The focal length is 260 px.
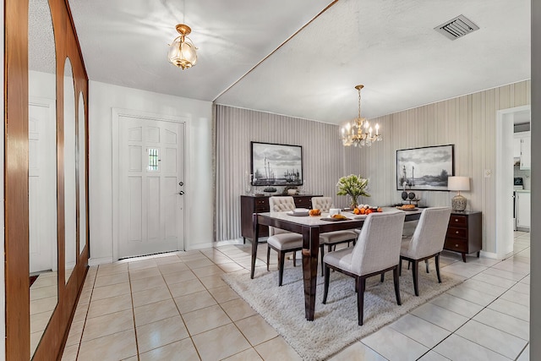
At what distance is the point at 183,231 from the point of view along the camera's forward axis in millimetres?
4367

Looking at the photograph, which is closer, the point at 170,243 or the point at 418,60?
the point at 418,60

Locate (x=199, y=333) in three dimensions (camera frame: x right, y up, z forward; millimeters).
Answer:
(-543, -1178, 1979)

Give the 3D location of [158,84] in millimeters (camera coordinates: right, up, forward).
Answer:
(-1638, 1397, 3760)

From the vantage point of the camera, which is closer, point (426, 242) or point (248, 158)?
point (426, 242)

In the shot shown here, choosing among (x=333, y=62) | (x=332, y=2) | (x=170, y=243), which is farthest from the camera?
(x=170, y=243)

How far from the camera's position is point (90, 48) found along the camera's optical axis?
2.75 meters

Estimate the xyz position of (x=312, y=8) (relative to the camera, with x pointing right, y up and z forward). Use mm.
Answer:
(348, 1436, 2141)

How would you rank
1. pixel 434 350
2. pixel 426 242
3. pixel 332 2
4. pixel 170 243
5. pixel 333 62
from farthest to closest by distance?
pixel 170 243
pixel 333 62
pixel 426 242
pixel 332 2
pixel 434 350

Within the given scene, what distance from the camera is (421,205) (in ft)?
15.6

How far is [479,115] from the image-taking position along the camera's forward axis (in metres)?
3.99

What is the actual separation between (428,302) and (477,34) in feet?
8.60

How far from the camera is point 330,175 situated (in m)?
6.01

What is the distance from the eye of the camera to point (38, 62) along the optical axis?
4.27 feet

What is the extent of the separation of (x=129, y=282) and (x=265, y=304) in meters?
1.70

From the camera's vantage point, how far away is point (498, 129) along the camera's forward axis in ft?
12.4

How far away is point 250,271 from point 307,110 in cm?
326

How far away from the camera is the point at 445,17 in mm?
2246

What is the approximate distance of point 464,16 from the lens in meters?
2.23

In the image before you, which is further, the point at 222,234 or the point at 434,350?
the point at 222,234

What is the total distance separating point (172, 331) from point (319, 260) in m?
2.27

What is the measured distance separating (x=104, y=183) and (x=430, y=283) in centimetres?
439

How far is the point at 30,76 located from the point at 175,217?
3.39m
